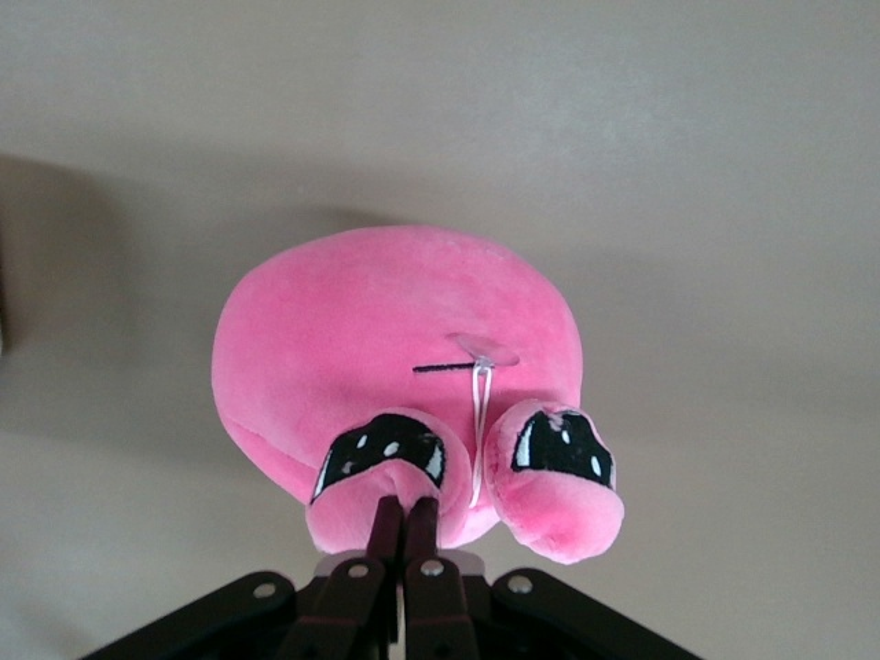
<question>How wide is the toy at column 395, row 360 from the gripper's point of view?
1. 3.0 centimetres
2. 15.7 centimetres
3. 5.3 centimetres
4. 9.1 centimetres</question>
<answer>2</answer>
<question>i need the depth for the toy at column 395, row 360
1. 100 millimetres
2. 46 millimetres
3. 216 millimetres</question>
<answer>3</answer>
